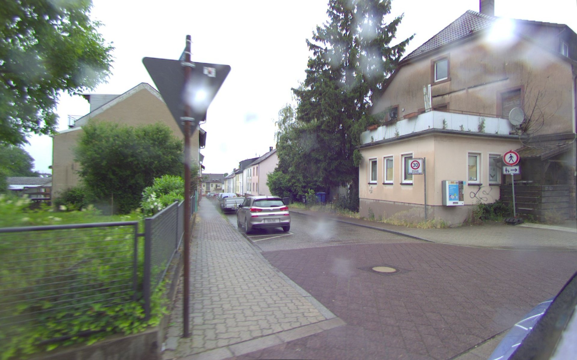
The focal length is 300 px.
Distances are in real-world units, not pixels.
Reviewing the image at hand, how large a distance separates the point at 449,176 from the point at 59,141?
27.3 meters

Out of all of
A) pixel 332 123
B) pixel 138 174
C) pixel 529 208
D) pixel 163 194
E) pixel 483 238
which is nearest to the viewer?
pixel 163 194

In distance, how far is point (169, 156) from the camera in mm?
16198

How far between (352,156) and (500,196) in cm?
816

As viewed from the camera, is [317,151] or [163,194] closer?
[163,194]

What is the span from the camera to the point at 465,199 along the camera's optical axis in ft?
42.1

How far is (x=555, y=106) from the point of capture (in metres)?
13.6

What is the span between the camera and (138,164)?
52.9 ft

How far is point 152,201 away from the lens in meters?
7.60

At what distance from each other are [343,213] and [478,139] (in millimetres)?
9252

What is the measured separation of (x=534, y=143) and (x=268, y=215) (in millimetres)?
13204

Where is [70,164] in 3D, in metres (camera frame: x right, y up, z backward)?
(-17.10, 0.91, -23.85)

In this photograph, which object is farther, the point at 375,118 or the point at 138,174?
the point at 375,118

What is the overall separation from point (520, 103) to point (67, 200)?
30241 millimetres

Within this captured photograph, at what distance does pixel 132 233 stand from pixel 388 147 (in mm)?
12563

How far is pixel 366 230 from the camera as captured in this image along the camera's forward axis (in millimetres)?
12241

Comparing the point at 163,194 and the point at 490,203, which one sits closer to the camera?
the point at 163,194

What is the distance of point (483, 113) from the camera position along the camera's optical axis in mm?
13648

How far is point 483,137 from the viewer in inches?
533

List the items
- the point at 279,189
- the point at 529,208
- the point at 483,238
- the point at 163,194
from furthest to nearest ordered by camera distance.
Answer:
the point at 279,189, the point at 529,208, the point at 483,238, the point at 163,194

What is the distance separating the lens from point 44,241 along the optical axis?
6.84 metres

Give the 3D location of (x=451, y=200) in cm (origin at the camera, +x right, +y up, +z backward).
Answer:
(691, -95, -1237)

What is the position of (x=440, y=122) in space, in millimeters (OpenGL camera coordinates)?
(6682, 2219, -12778)
